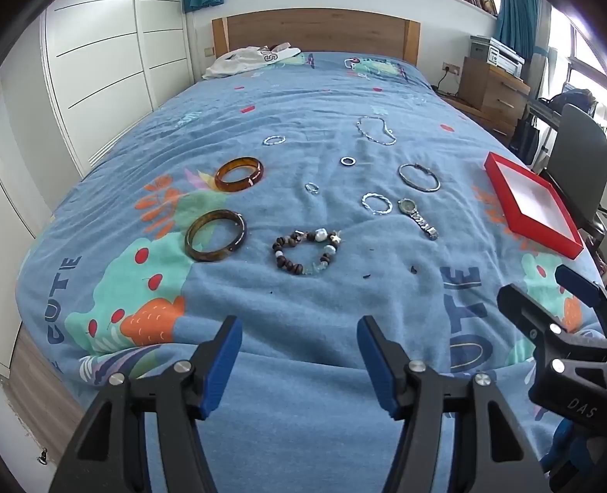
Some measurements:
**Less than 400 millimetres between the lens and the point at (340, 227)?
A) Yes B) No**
A

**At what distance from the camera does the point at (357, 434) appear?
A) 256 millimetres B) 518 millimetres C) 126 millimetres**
C

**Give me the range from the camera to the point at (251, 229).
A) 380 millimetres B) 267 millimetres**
B

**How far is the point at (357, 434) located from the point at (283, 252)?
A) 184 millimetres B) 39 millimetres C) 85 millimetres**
A

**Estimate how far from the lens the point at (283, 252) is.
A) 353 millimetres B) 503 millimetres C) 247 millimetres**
C

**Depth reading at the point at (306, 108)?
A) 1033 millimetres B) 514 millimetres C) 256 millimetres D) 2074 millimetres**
B

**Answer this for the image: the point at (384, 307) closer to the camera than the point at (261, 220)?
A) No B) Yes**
B

